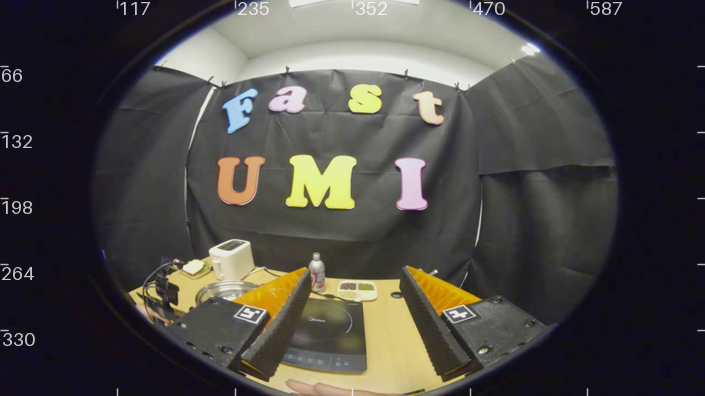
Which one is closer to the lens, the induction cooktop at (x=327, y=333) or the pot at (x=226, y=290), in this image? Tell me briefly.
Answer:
The induction cooktop, it seems.
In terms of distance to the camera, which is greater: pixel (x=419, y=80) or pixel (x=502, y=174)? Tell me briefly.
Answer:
Pixel (x=419, y=80) sits farther back.
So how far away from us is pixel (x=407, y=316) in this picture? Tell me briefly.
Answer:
I'd estimate 18.0 inches.
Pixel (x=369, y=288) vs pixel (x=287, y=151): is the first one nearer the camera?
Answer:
yes
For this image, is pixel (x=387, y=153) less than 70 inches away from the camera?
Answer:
yes
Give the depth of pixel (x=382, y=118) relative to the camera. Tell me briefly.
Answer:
It's about 36.6 inches away.
